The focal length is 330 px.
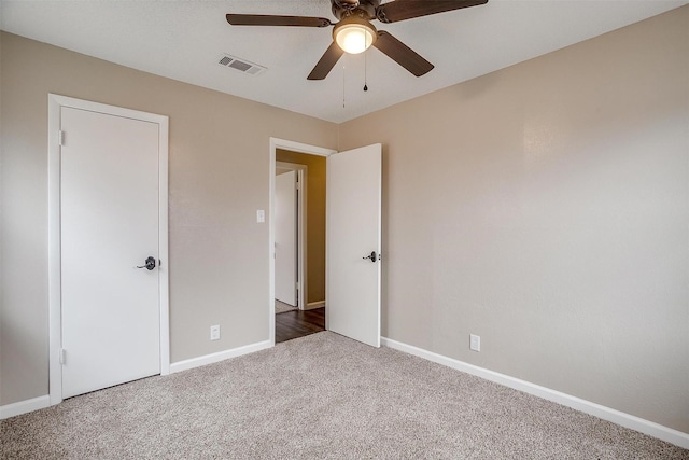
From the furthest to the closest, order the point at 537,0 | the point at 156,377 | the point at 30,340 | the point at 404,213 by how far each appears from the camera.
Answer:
the point at 404,213 > the point at 156,377 > the point at 30,340 > the point at 537,0

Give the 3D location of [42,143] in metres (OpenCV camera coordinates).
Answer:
(-2.04, -0.58, 2.22)

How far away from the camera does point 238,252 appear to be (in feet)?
10.3

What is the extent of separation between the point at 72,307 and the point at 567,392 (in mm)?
3522

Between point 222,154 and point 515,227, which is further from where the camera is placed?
point 222,154

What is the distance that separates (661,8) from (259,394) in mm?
3505

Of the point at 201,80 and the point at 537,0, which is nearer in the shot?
the point at 537,0

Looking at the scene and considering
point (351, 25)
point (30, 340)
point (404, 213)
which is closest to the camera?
point (351, 25)

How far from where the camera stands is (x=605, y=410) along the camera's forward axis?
2107mm

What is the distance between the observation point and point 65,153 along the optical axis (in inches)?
90.7

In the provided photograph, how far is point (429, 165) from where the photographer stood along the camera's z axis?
3.08m

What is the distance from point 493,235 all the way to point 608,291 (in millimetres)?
808

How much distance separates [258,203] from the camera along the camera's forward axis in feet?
10.8

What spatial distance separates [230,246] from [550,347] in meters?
2.74

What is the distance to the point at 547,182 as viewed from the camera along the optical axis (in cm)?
235

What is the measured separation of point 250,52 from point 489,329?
9.18ft

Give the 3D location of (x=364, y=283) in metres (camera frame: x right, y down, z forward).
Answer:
(0.21, 0.56, 3.41)

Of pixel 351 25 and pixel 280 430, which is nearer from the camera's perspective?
pixel 351 25

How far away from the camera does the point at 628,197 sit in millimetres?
2031

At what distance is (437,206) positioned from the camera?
3.01 m

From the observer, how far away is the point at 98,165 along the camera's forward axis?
7.94 ft

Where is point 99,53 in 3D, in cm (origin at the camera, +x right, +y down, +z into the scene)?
(-176, -127, 236)

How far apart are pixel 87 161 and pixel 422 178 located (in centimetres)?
271
